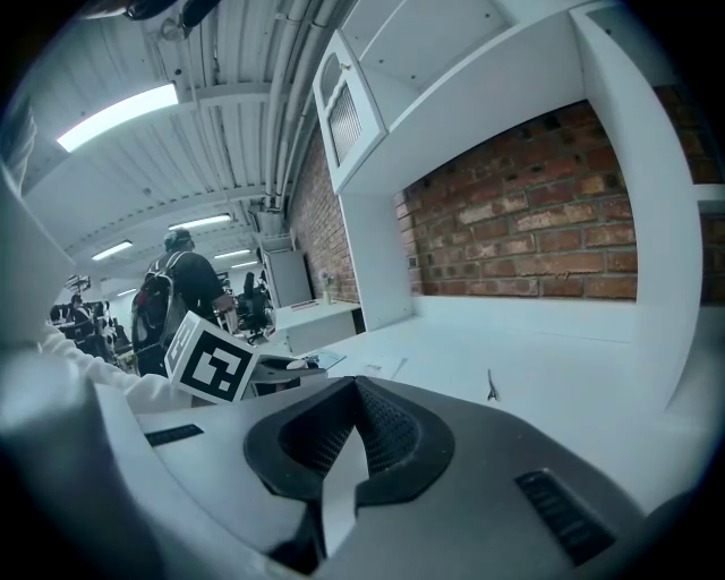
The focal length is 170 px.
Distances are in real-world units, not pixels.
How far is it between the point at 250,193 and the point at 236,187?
0.991 ft

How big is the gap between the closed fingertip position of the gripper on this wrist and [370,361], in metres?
0.320

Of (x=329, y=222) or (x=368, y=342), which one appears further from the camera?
(x=329, y=222)

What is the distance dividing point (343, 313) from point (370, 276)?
630 mm

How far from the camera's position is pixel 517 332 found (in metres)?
0.337

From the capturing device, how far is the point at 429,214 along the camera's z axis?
61.4 cm

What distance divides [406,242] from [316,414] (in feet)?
2.558

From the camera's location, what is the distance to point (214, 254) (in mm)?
3302

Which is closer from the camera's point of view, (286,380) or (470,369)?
(286,380)

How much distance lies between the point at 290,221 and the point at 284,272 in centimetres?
141.2

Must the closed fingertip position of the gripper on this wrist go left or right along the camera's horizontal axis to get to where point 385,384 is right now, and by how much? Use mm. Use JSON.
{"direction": "right", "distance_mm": 22}

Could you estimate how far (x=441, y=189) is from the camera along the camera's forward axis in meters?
0.539

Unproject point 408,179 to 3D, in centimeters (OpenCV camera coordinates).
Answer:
(16.6, -39.1, 53.3)

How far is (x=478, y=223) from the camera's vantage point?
46.2 cm

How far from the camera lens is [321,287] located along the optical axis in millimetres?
2308

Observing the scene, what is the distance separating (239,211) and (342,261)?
10.396ft

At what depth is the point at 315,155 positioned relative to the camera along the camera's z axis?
1.477m

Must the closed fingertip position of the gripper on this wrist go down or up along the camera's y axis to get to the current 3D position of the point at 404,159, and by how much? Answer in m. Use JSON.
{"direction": "up", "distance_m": 0.422}

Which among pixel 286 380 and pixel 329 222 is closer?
pixel 286 380

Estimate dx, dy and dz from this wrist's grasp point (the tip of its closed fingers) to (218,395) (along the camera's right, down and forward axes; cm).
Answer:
(-12.3, 4.3, 0.6)

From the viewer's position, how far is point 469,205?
47.1 centimetres

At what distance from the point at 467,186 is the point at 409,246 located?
1.146 feet

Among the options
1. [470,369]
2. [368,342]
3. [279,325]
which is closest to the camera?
[470,369]

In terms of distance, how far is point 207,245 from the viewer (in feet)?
10.507

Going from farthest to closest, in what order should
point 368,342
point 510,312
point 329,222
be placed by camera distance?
point 329,222
point 368,342
point 510,312

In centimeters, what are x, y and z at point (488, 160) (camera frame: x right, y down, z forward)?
(38.0, -38.7, 36.6)

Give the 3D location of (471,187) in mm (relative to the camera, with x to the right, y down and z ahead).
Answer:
(352, -328, 443)
